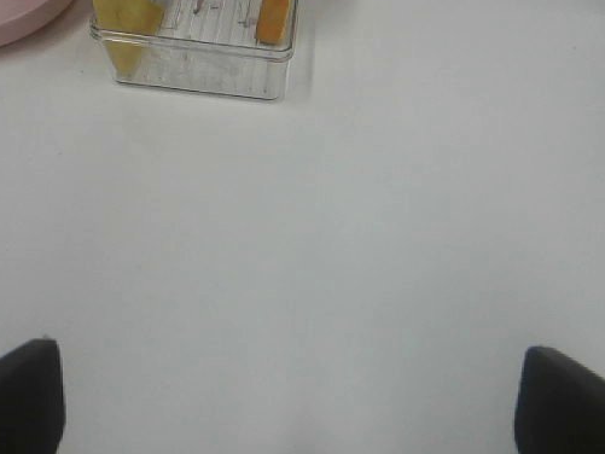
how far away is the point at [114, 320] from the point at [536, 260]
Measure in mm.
Best guess: 257mm.
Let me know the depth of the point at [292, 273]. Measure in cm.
Roughly 36.0cm from the viewpoint.
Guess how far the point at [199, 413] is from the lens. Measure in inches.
It's roughly 12.4in from the lens.
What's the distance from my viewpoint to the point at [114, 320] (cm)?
About 33.5cm.
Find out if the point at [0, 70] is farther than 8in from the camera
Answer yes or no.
yes
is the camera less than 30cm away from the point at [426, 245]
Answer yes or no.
no
